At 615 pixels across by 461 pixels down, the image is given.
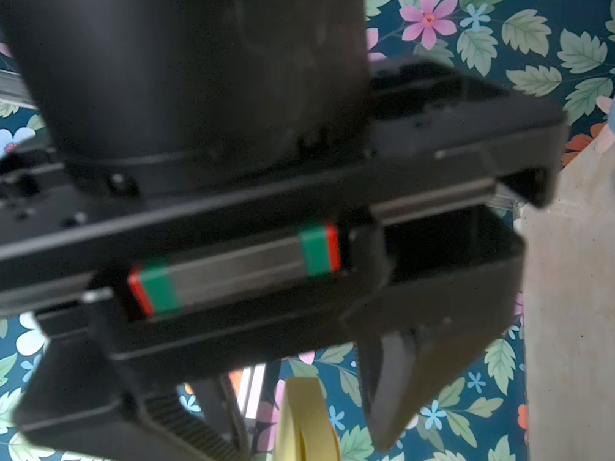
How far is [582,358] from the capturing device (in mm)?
470

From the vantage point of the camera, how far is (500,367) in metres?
0.607

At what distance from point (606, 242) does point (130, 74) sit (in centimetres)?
57.5

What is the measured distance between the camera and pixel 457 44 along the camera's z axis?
0.531 metres

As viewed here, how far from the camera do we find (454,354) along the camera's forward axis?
83mm

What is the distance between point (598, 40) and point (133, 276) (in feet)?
2.006

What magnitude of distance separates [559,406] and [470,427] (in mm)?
128

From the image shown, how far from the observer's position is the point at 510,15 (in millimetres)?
492

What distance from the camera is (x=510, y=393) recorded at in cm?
59.1

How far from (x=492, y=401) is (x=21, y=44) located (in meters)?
0.671

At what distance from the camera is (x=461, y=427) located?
0.567 m

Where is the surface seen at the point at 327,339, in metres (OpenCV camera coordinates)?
(0.004, 0.018, 0.069)

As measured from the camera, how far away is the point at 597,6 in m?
0.466

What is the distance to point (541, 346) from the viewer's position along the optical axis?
557 millimetres

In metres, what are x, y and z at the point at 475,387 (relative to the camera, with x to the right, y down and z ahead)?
(0.255, 0.225, 0.593)

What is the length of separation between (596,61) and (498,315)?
0.582 meters

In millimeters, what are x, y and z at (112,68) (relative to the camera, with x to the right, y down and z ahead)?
(-24, -19, 55)

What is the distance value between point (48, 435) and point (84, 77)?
0.056 meters
